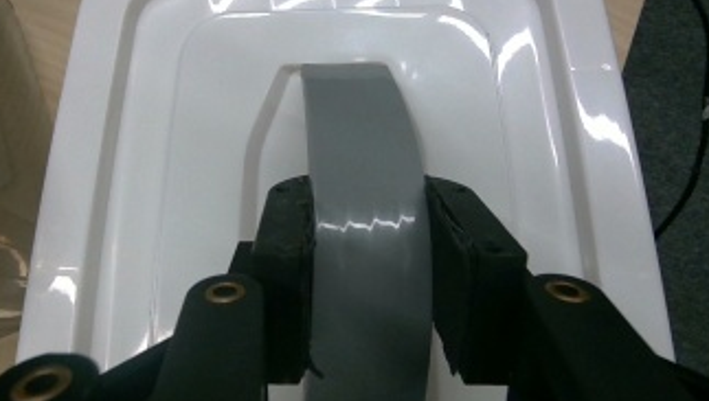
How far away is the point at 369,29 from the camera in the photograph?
156mm

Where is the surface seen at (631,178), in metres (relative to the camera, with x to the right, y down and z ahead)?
(0.071, -0.006, 0.128)

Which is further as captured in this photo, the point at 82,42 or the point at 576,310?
the point at 82,42

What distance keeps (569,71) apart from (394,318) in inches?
3.84

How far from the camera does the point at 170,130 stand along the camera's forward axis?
0.146m

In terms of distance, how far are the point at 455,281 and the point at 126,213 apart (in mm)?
102

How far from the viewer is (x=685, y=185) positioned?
1.006m

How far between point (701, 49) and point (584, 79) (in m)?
1.240

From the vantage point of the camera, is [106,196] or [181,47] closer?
[106,196]

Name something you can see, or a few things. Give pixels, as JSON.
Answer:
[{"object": "white lid", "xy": [343, 53]}]

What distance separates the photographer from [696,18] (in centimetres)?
112.9

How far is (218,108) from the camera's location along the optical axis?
149mm

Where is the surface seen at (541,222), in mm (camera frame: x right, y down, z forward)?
(52, 6, 137)

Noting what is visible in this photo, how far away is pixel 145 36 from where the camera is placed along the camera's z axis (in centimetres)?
15.4

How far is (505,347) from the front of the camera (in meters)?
0.077

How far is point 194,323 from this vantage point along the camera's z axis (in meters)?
0.062

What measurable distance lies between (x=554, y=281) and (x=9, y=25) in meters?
0.293

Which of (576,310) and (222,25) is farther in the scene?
(222,25)
